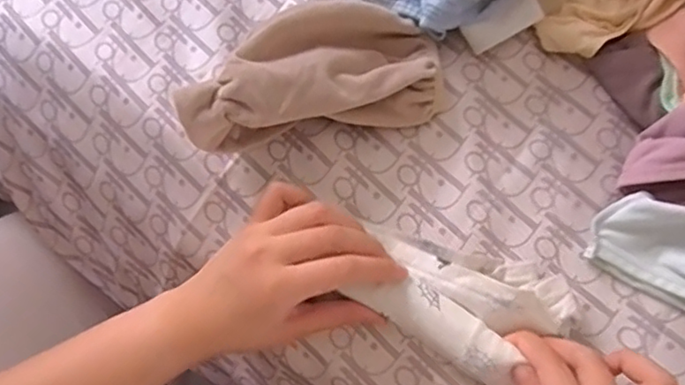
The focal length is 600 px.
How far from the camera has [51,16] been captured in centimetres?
47.0

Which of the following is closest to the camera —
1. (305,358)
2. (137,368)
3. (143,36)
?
(137,368)

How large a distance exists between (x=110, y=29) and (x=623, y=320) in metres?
0.418

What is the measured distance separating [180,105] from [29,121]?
16.6 cm

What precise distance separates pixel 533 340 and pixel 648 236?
0.107m

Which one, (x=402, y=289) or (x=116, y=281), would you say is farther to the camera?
(x=116, y=281)

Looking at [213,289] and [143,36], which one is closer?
[213,289]

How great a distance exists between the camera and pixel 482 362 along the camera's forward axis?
0.357 meters

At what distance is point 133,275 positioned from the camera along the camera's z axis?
1.542 feet

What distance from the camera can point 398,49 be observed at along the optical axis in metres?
0.432

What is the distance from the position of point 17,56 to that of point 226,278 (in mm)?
258

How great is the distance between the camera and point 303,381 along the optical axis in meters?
0.418

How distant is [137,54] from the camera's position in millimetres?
455

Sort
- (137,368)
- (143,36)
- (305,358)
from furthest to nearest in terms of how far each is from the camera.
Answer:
(143,36) → (305,358) → (137,368)

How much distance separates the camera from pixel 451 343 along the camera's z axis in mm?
362

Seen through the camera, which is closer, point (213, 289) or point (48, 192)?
point (213, 289)

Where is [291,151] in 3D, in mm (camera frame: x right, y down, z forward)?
(-36, -28, 425)

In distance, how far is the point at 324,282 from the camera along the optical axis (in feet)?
1.153

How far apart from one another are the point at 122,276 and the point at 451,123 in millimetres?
282

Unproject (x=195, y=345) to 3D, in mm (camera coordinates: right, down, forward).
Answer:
(-93, 97, 373)

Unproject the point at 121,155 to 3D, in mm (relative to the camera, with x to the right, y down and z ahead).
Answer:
(-163, -26, 446)

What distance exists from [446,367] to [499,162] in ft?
0.473

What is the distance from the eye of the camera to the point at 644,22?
43.8 cm
